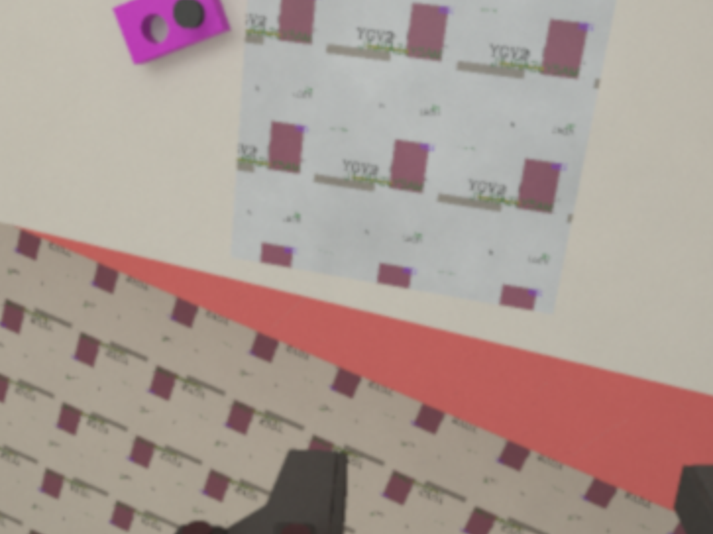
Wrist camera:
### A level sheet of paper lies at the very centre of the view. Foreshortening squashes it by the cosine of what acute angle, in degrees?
Approximately 20°.

